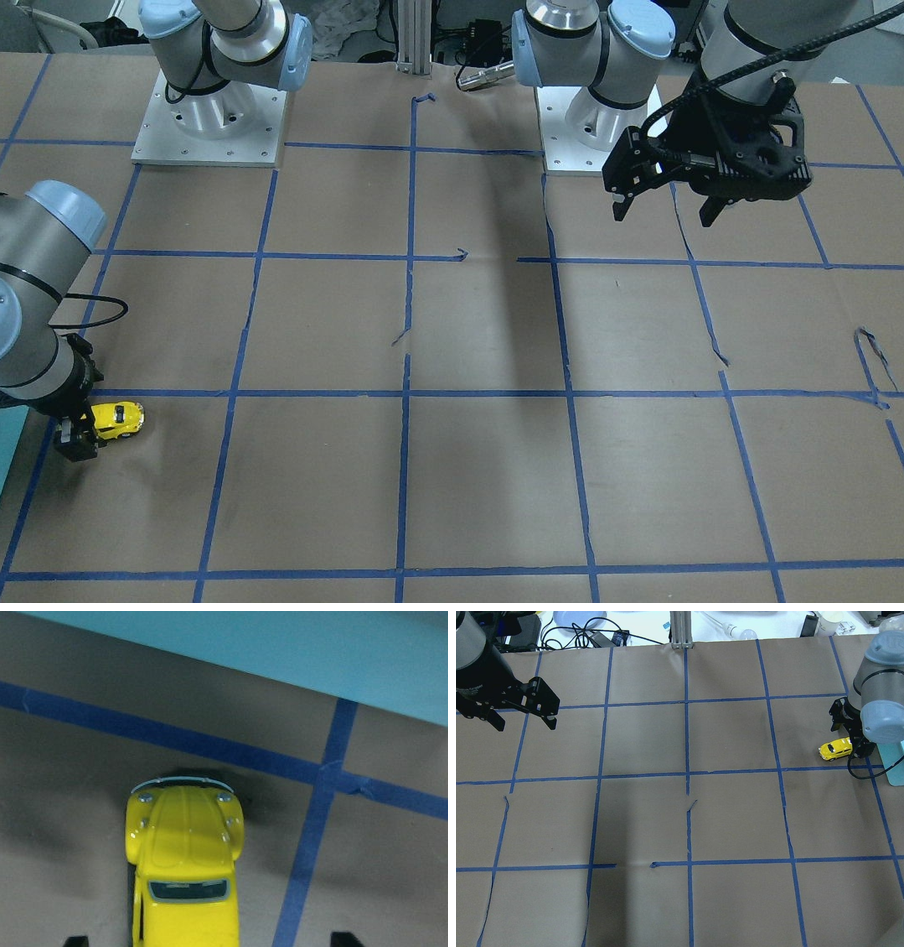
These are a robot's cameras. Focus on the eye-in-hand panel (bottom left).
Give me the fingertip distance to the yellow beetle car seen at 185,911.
~27 mm
